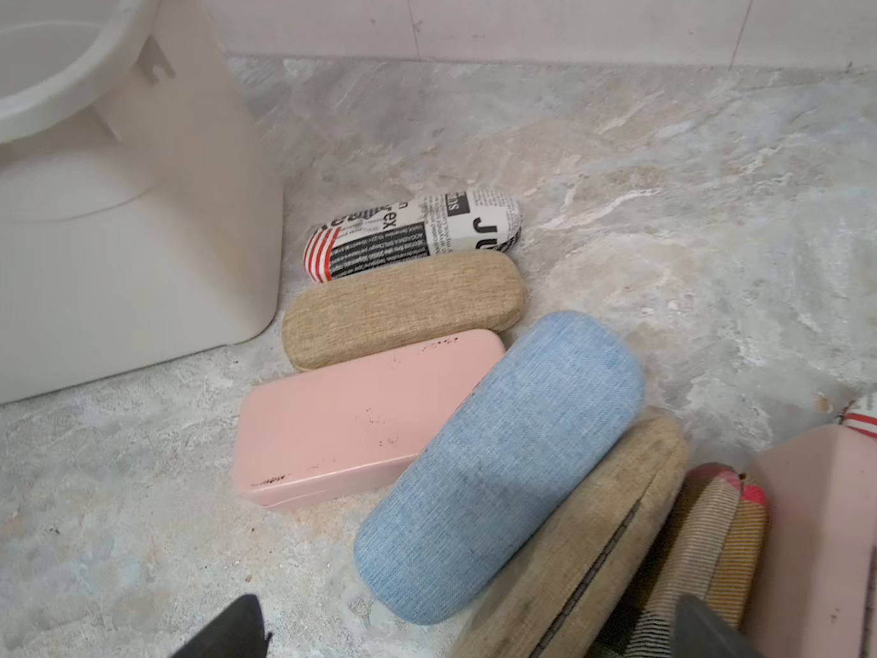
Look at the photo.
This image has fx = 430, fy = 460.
[request] Suppose the robot wants the plaid case near [704, 554] to leave its view as fast as possible. Should it rotate the camera right or left?
A) left B) right
[reply] A
[request] To set a sponge in the same half of the image as the part of the plaid case near [704, 554], should the robot put it in the left or right half?
A) right B) left
[reply] A
